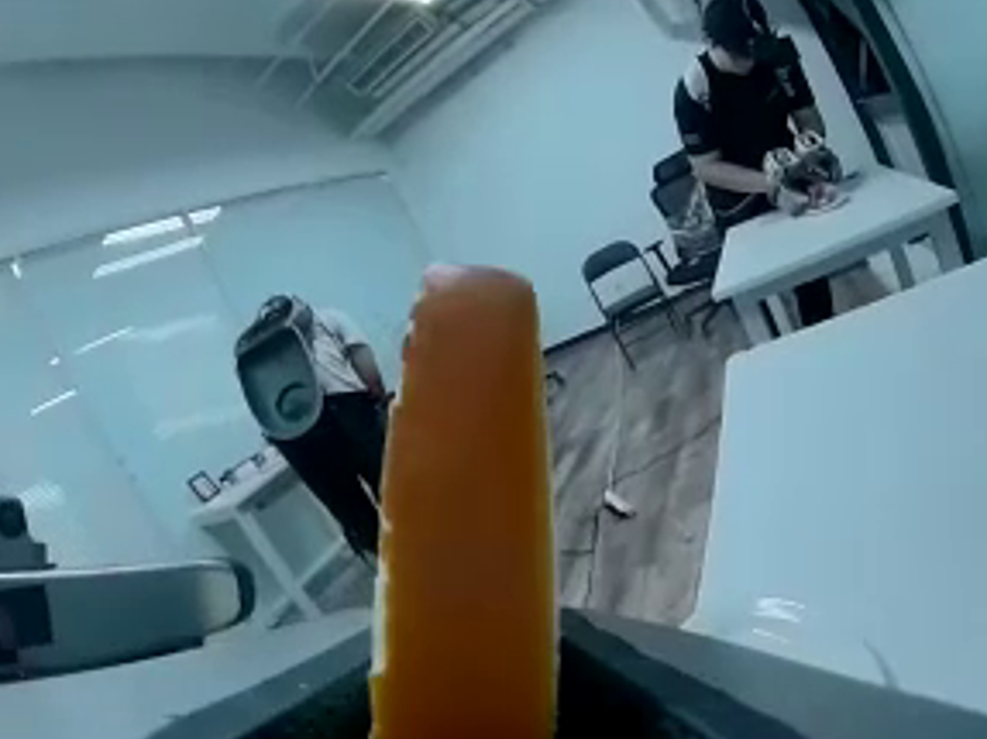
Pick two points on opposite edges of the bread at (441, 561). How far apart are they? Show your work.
True size ≈ 2.5 cm
Edge pixels: (378, 560), (557, 564)
Apparent size = √((557 − 378)² + (564 − 560)²) = 179 px
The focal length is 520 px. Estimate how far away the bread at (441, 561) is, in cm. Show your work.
Depth = focal length × true size ÷ apparent size = 520 × 2.5 ÷ 179 = 7.3 cm
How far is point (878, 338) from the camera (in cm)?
60.6
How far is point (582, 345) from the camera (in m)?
4.47
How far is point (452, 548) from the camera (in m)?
0.07
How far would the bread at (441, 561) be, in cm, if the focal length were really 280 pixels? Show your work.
Depth = focal length × true size ÷ apparent size = 280 × 2.5 ÷ 179 = 3.9 cm
